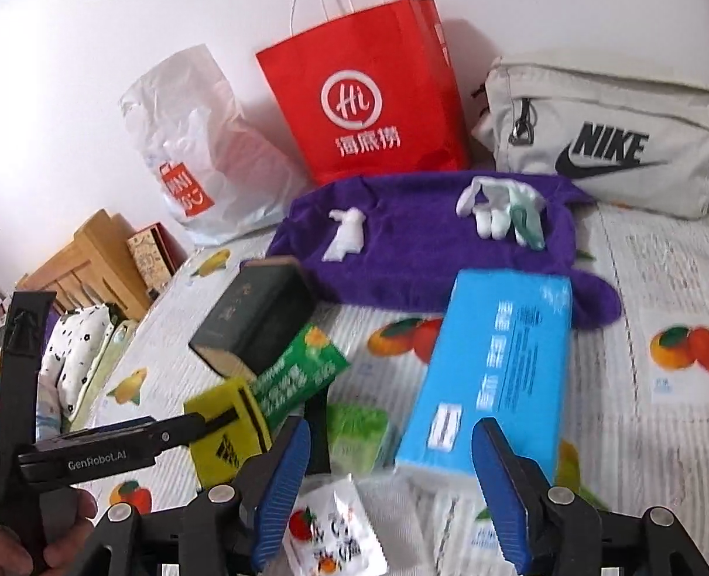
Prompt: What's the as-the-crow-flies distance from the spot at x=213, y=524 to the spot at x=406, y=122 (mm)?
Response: Roughly 463 mm

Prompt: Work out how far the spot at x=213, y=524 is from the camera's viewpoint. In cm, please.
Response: Roughly 6.1 cm

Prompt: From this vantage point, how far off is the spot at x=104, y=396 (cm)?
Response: Roughly 41.5 cm

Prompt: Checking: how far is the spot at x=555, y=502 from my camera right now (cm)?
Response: Roughly 6.2 cm

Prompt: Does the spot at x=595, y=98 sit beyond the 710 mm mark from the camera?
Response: No

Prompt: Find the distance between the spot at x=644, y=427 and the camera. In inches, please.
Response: Roughly 6.8 in

